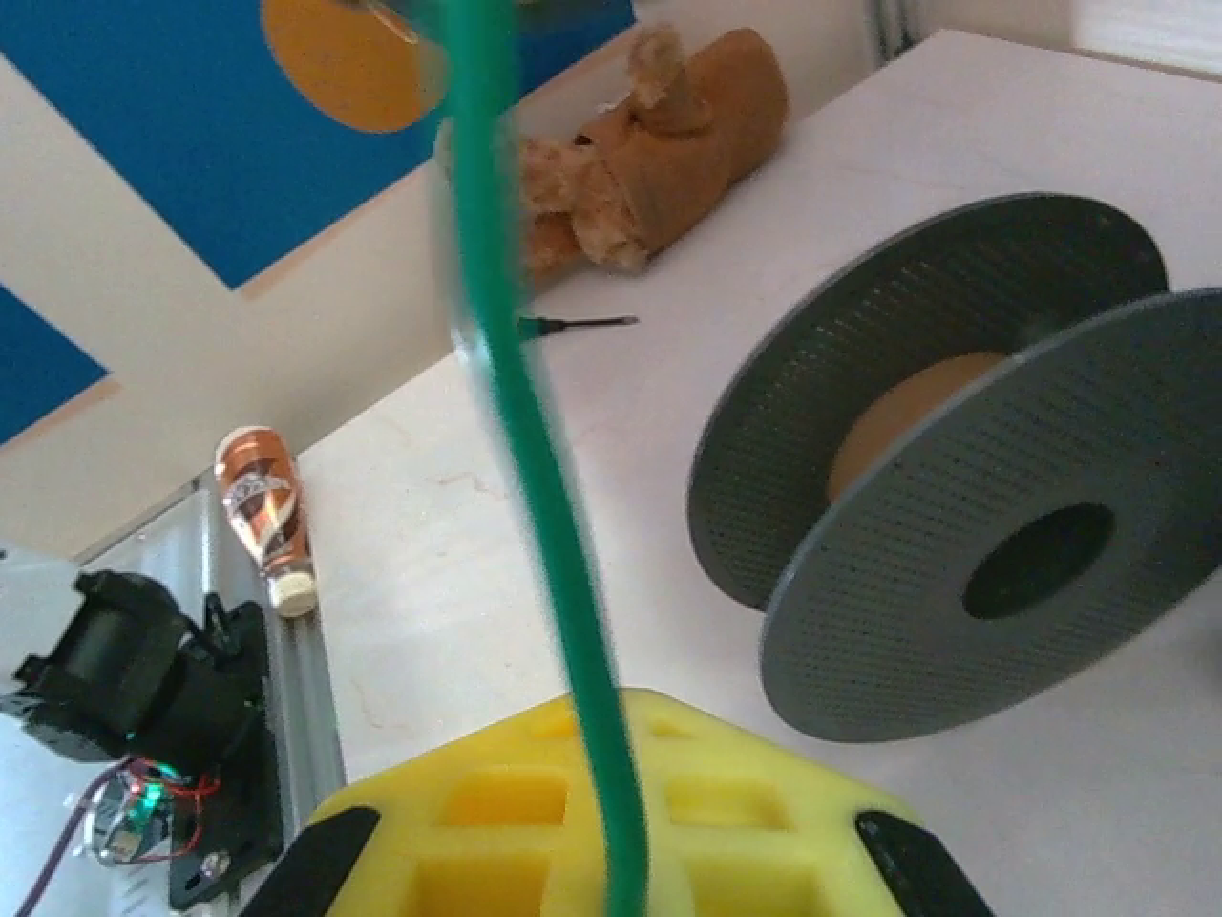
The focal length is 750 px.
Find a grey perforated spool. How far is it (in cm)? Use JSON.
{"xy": [995, 276], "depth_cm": 24.0}
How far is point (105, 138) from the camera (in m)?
0.54
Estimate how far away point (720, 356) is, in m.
0.52
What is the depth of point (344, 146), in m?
0.60
